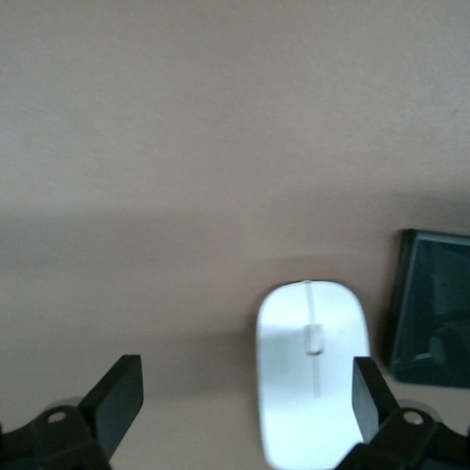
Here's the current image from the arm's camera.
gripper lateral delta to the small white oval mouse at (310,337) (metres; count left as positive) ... -0.030
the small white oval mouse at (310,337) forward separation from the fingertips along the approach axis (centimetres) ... 2.6
